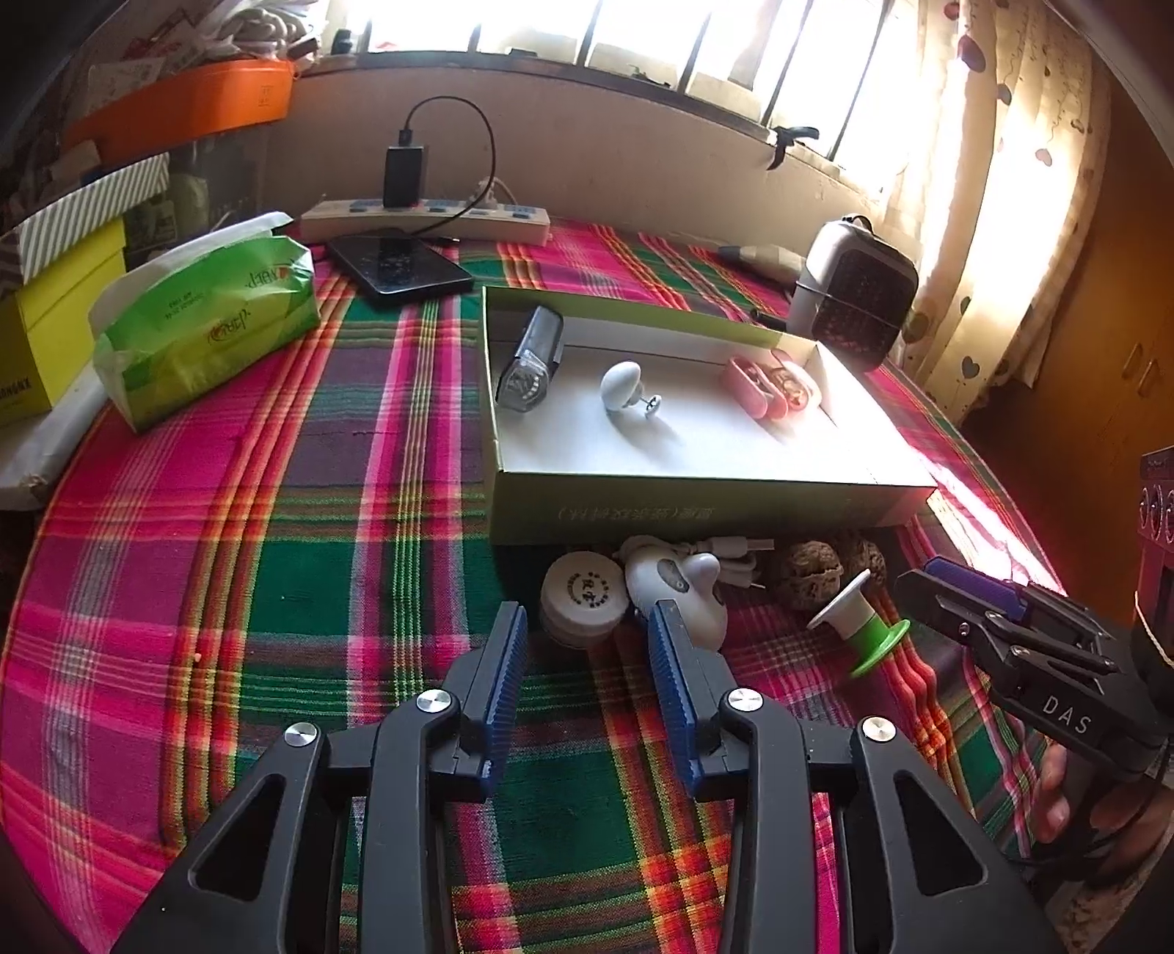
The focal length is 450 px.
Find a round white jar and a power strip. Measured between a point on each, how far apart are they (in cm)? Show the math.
Round white jar: at (582, 605), depth ≈ 13.1 cm
Power strip: at (425, 217), depth ≈ 35.1 cm
Gap across the image ≈ 33.6 cm
Depth gap = 35.1 - 13.1 = 22.0 cm
Straight-line distance = sqrt(gap across the image^2 + depth gap^2) = sqrt(33.6^2 + 22.0^2) = 40.2 cm
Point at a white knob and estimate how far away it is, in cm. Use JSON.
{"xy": [624, 386], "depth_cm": 21.0}
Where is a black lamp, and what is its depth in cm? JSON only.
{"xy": [529, 360], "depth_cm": 19.1}
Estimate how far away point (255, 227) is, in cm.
15.8
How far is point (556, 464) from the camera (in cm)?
19.0
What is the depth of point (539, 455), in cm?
19.2
